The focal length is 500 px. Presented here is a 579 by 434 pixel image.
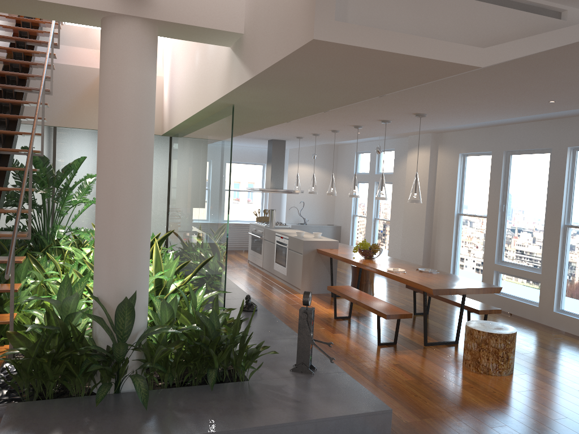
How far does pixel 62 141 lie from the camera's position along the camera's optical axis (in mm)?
6748

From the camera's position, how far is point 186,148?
19.4ft

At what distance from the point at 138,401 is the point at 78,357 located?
0.42 m

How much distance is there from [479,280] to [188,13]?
647 centimetres

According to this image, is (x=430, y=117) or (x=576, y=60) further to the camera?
(x=430, y=117)

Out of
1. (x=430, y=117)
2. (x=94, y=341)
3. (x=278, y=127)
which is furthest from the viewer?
(x=278, y=127)

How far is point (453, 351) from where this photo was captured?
5287 millimetres

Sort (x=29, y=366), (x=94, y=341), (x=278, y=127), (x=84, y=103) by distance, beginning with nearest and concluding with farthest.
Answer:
(x=29, y=366), (x=94, y=341), (x=84, y=103), (x=278, y=127)

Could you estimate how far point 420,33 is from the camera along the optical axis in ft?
7.88

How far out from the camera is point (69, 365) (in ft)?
9.07

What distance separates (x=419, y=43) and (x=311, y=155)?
395 inches

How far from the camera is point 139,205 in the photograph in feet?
9.81

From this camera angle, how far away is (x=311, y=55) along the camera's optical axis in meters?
2.34

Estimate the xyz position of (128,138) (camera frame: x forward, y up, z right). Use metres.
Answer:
(2.92, 0.46, -0.94)

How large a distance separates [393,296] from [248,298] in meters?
3.56

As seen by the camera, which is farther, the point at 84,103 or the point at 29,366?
the point at 84,103

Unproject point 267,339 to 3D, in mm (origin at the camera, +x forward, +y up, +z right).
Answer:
(4170, -1018, -186)

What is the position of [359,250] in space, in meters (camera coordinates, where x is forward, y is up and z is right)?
(6.89, -0.45, 0.97)

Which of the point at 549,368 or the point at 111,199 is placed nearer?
the point at 111,199

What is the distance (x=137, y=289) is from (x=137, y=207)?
49 centimetres

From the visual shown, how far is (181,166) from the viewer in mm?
6225

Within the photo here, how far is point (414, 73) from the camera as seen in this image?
259 centimetres

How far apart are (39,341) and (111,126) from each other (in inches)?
50.5
